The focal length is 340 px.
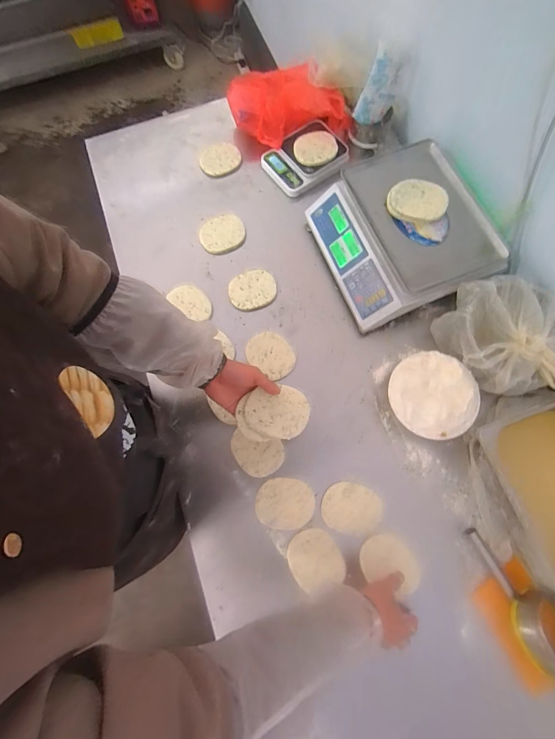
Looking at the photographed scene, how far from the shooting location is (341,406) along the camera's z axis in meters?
0.725

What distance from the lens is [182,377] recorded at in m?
0.555

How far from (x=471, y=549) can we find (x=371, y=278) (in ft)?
1.862

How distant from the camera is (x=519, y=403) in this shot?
663 millimetres

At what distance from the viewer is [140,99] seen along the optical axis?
7.115 ft

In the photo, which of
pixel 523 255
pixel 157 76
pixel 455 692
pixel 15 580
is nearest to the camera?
pixel 15 580

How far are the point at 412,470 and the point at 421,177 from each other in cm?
62.8

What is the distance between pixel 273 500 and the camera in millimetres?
661

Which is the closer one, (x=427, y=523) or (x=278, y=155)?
(x=427, y=523)

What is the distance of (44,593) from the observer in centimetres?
21.7

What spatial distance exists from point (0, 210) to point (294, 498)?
0.603 metres

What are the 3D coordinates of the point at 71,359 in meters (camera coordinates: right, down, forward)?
(-0.217, -0.010, 0.354)

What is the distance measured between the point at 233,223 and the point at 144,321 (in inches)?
19.65

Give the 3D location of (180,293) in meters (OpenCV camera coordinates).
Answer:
(-0.230, -0.179, 0.798)

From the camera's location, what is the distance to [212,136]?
94.0cm

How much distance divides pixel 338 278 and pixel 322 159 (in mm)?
344

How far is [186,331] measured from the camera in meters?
0.501

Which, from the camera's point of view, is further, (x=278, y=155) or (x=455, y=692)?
(x=278, y=155)

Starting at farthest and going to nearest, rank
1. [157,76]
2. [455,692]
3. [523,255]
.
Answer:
[157,76], [523,255], [455,692]

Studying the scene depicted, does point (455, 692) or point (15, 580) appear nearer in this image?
point (15, 580)

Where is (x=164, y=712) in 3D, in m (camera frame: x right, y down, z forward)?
(-0.088, 0.267, 0.263)

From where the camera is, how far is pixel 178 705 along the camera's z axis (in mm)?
274

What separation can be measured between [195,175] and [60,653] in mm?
995
